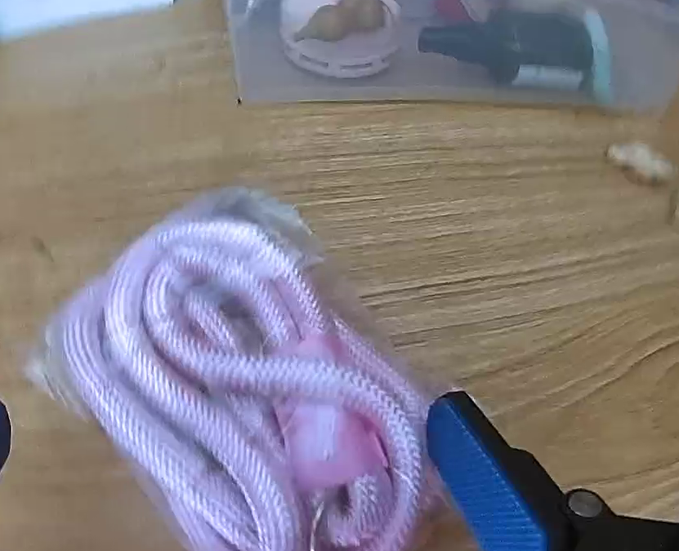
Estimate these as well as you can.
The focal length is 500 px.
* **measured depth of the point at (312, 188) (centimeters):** 19.6
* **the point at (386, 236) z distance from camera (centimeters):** 18.7
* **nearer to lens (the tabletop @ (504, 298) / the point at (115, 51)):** tabletop @ (504, 298)
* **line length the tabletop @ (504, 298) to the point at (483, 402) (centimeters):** 4.1
